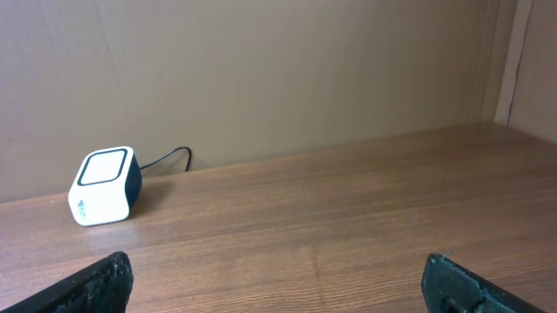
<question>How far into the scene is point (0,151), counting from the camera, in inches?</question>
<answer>~23.3 inches</answer>
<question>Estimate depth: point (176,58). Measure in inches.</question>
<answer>~22.0 inches</answer>
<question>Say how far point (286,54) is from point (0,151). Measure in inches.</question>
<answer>~23.4 inches</answer>
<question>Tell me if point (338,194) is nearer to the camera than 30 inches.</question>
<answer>yes</answer>
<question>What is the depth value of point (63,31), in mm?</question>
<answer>~523 millimetres</answer>
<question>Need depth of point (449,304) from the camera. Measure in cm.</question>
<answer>~8.1 centimetres</answer>
